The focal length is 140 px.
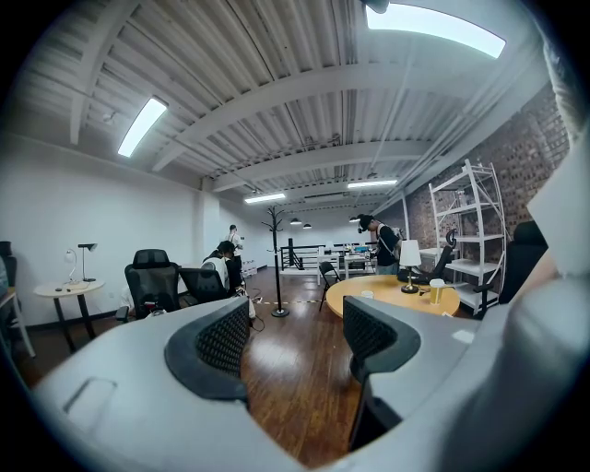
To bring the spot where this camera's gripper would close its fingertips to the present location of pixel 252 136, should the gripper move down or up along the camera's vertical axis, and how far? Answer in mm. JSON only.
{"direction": "up", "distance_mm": 1613}

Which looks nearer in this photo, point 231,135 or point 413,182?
point 231,135

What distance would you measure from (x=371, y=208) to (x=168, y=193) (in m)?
5.832

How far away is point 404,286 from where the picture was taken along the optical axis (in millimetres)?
830

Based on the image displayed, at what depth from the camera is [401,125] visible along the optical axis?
160.3 centimetres

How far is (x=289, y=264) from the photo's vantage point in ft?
15.886

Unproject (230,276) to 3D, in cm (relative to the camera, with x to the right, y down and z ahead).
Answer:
(-67.9, 48.3, 135.9)

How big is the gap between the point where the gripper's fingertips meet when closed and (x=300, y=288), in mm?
3316

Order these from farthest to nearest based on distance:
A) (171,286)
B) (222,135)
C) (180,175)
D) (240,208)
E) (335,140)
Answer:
(240,208)
(180,175)
(335,140)
(222,135)
(171,286)

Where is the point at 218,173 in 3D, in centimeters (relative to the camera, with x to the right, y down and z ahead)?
(-189.6, -143.0, 307.6)

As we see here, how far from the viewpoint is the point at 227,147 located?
217.4 cm

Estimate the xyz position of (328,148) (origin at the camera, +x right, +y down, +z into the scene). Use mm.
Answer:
(659, -1556, 2363)

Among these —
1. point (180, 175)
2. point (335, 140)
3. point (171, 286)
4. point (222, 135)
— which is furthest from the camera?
point (180, 175)

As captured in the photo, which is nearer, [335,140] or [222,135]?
[222,135]

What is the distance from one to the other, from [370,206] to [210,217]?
5021 millimetres

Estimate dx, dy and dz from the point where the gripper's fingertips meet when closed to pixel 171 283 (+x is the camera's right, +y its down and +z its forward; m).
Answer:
(-1.128, 0.432, 0.875)

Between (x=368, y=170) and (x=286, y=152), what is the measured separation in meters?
2.271

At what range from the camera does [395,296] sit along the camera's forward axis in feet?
2.502

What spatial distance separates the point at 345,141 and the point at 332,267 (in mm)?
2293

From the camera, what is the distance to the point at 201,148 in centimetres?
204.8

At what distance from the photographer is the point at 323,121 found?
1745 mm

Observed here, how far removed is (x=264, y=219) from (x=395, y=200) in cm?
519.5

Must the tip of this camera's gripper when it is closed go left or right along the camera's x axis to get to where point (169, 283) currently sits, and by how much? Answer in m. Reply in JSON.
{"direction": "left", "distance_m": 1.143}

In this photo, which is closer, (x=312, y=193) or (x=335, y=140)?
(x=335, y=140)

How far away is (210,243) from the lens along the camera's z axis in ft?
10.403

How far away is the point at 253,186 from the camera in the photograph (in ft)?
10.918

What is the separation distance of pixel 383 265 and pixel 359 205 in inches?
138.50
